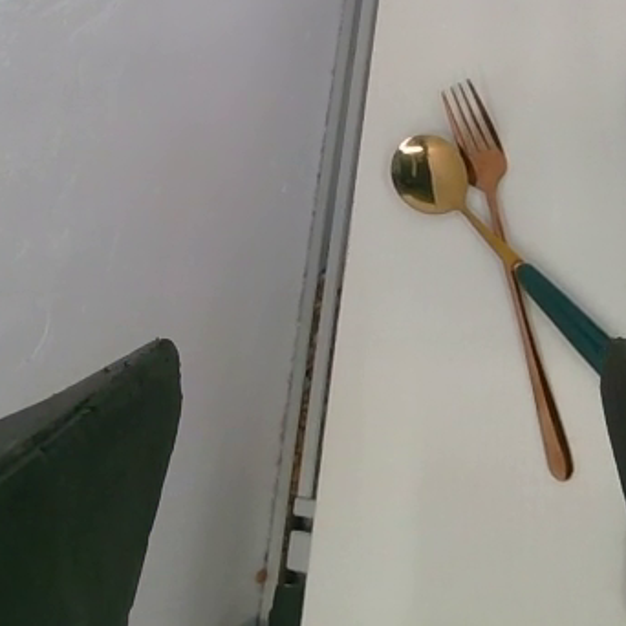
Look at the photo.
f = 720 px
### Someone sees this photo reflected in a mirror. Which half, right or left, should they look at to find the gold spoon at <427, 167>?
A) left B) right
A

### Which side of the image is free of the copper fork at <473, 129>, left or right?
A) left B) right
A

